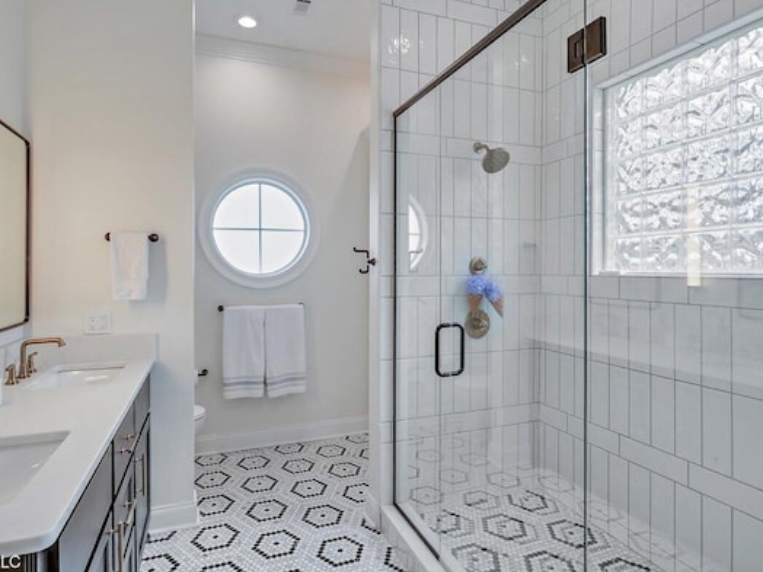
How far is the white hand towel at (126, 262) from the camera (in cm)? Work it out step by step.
Edges: (129, 231), (129, 300)
Actual size: about 31.1 cm
Apparent size = 300 - 231 = 69 px
Focal length: about 470 px
Distance from the camera = focal length * actual size / apparent size = 470 * 31.1 / 69 = 211.8 cm
